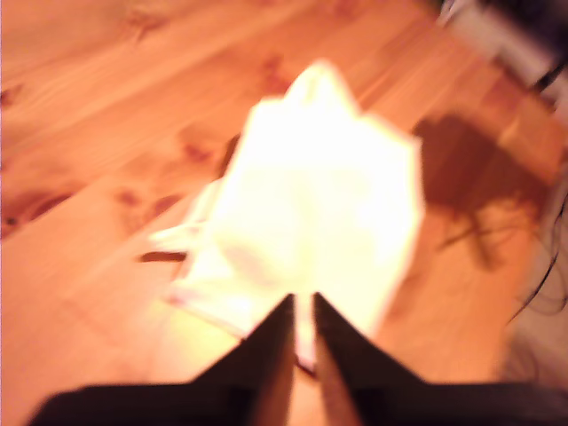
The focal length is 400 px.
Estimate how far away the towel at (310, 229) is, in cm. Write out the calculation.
True span ≈ 15.5 cm
Endpoints: (228, 165), (394, 296)
Apparent span = √((394 - 228)² + (296 - 165)²) = 211 px
Depth = focal length × true span / apparent span = 400 × 15.5 / 211 = 29.4 cm
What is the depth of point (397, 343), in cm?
27.8
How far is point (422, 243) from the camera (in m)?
0.327
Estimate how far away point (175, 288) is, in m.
0.242
